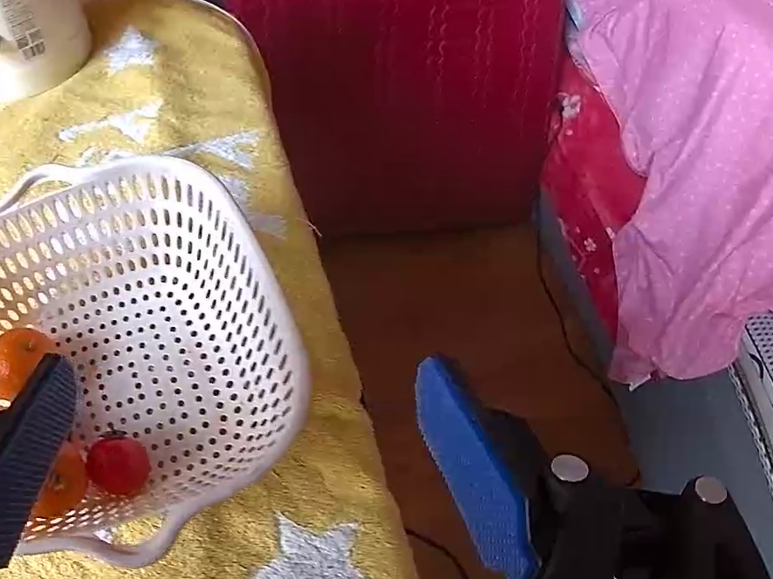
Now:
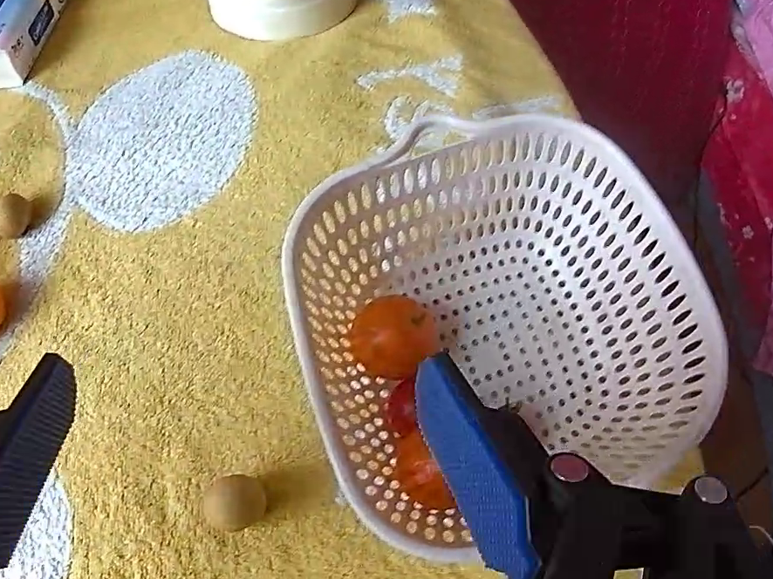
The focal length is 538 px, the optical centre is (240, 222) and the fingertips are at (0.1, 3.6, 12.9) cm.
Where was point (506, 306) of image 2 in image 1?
[144, 338]
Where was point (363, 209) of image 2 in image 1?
out of view
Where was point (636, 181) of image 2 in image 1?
[230, 212]
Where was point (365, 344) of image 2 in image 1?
out of view
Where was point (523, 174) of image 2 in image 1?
[146, 213]
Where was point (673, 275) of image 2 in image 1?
[266, 303]
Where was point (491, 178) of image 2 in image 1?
[112, 219]
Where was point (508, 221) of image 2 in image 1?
[147, 258]
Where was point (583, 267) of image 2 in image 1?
[215, 299]
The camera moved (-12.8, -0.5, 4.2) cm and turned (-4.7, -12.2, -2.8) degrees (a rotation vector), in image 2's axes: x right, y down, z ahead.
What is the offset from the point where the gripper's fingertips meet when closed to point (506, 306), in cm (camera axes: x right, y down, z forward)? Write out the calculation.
In image 1: (144, 338)
Lens distortion: too large to triangulate
Estimated depth: about 24.6 cm
Right of the camera: about 13.5 cm
Down from the camera: about 4.3 cm
Offset = (right, down, depth) - fingertips = (13.5, 4.3, 24.6) - (0.1, 3.6, 12.9) = (13.4, 0.7, 11.7) cm
Between the fingers? no
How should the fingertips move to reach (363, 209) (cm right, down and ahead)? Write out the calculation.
In image 1: out of view, so can't triangulate
Estimated depth: about 23.9 cm
Right of the camera = (x - centre x) * depth / focal length = (363 - 240) * 23.9 / 538 = 5.5 cm
Down from the camera = (y - centre y) * depth / focal length = (209 - 222) * 23.9 / 538 = -0.6 cm
Offset = (right, down, depth) - fingertips = (5.5, -0.6, 23.9) - (0.1, 3.6, 12.9) = (5.4, -4.2, 11.0) cm
Between the fingers? no
